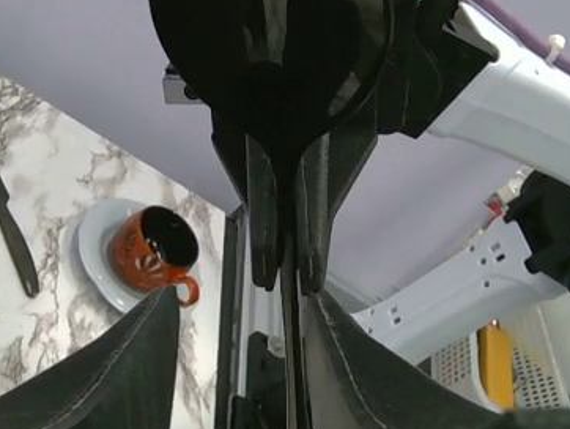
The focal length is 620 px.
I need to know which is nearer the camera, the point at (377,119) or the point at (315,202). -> the point at (315,202)
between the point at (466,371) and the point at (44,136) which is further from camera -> the point at (466,371)
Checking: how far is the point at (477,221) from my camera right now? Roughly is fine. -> 891 millimetres
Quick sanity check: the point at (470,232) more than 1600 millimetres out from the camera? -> no
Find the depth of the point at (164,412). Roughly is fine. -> 123 millimetres
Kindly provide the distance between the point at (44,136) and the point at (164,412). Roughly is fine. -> 598 millimetres
